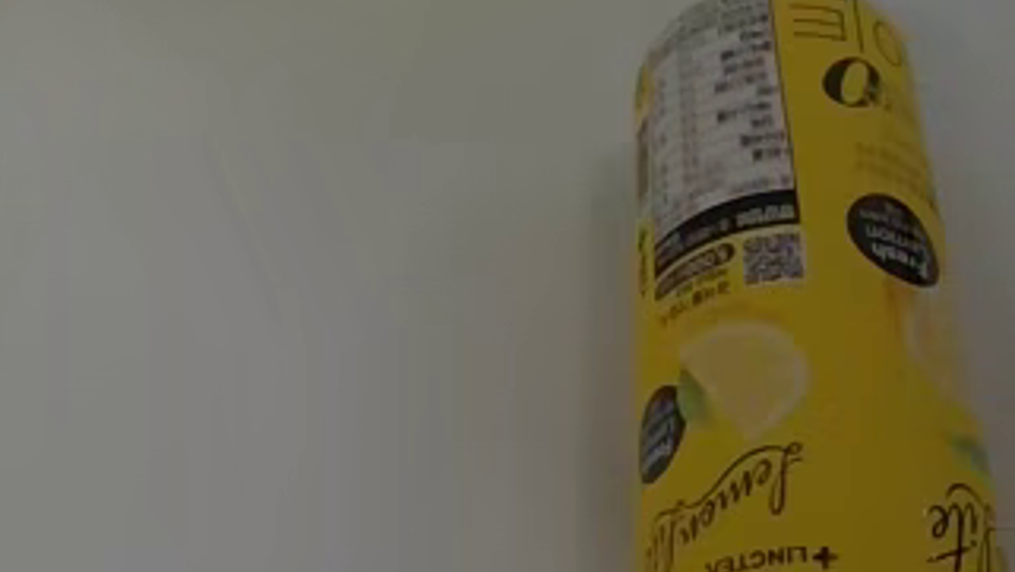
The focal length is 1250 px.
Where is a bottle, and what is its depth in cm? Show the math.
Position in the image: (814, 409)
Edges: (638, 493), (992, 489)
Span in pixels = √((992 − 638)² + (493 − 489)²) = 354 px
True span ≈ 6.0 cm
Depth = focal length × true span / span in pixels = 1250 × 6.0 / 354 = 21.2 cm
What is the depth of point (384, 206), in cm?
35.6
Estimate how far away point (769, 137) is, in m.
0.255
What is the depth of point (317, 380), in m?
0.322
